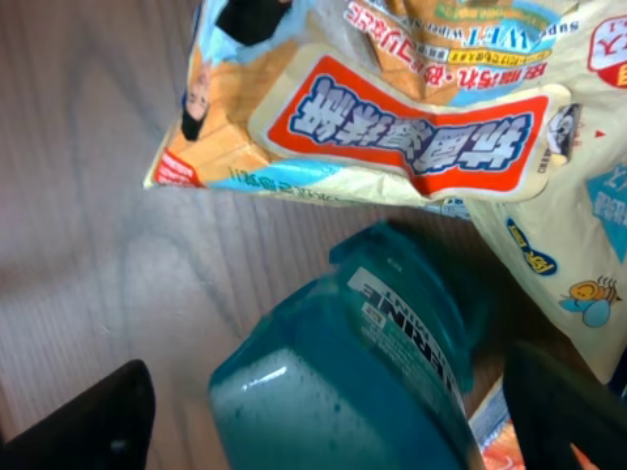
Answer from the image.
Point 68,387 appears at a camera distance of 10.3 in.
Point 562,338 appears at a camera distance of 7.0 in.
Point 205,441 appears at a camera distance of 9.4 in.
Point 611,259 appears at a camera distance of 4.6 in.
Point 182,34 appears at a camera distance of 8.2 in.
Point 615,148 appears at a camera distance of 4.2 in.
